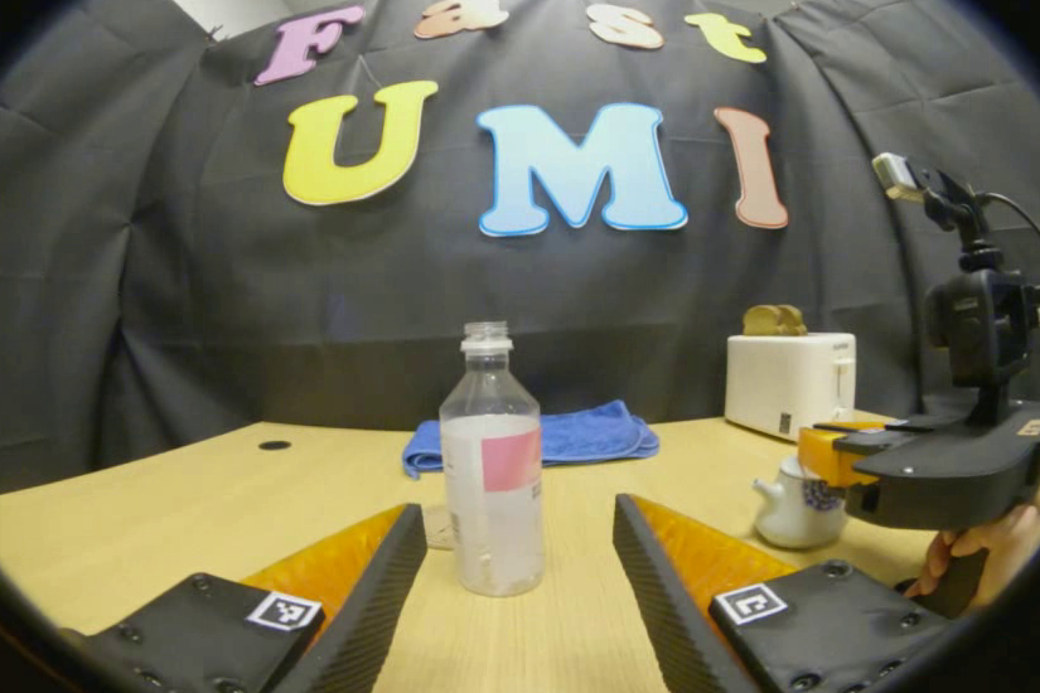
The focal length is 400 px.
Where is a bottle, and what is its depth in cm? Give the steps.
Pixel: (491, 410)
Endpoints: (442, 461), (540, 456)
Apparent size = √((540 - 442)² + (461 - 456)²) = 98 px
True size ≈ 5.7 cm
Distance from the camera = focal length · true size / apparent size = 400 · 5.7 / 98 = 23.3 cm
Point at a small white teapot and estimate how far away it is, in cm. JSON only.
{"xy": [799, 523], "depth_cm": 19.1}
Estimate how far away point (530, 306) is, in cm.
64.3
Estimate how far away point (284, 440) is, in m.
0.613
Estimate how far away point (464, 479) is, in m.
0.214
